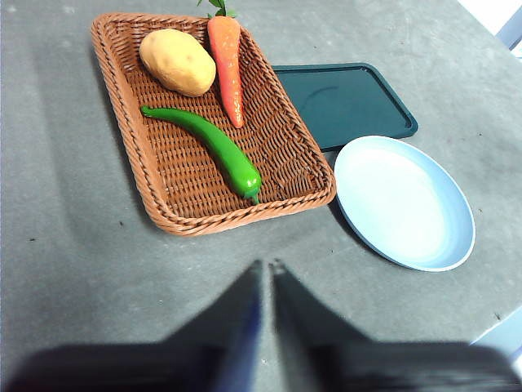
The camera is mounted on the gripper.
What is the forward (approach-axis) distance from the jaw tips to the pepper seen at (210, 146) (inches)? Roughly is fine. around 11 inches
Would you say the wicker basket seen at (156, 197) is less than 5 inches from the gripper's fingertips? no
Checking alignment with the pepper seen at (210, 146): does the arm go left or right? left
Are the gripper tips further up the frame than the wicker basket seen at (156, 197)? no
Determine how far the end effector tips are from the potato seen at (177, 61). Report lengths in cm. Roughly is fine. around 35 centimeters
